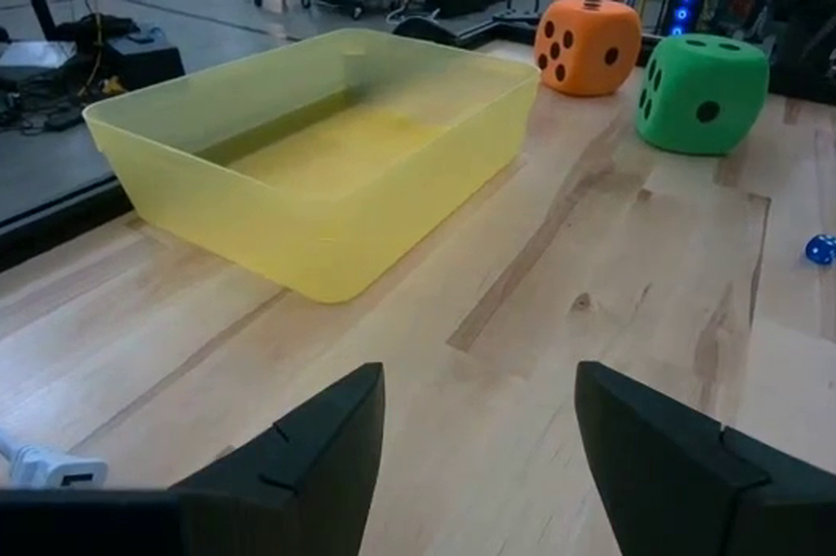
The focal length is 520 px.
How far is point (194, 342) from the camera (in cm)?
24.4
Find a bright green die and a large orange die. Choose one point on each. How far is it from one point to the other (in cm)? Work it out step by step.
Bright green die: at (708, 70), depth ≈ 38.9 cm
Large orange die: at (587, 46), depth ≈ 50.1 cm
Gap in the image plane ≈ 9.3 cm
Depth gap = 50.1 - 38.9 = 11.2 cm
Straight-line distance = sqrt(gap in the image plane^2 + depth gap^2) = sqrt(9.3^2 + 11.2^2) = 14.6 cm
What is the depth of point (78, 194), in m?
0.309
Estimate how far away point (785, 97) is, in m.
0.566
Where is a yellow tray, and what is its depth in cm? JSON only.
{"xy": [298, 156], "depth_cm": 39.7}
